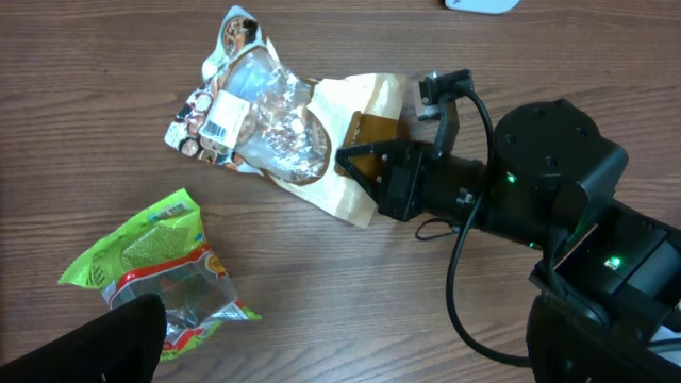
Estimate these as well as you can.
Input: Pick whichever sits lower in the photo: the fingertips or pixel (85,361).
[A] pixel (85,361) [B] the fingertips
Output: A
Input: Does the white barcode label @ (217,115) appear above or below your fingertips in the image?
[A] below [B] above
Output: B
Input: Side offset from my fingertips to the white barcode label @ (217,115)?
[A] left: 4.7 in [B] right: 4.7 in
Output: A
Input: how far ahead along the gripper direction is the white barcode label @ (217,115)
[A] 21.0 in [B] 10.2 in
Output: B
